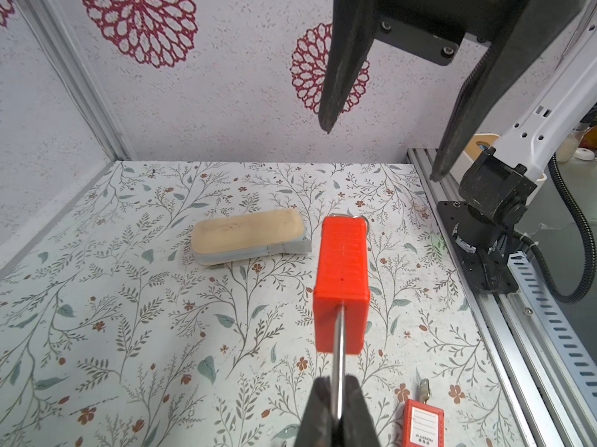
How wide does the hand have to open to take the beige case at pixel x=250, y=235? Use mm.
~68 mm.
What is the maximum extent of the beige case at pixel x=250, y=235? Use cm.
~17.1 cm.
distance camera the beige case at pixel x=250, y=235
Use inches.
~16.5 in.
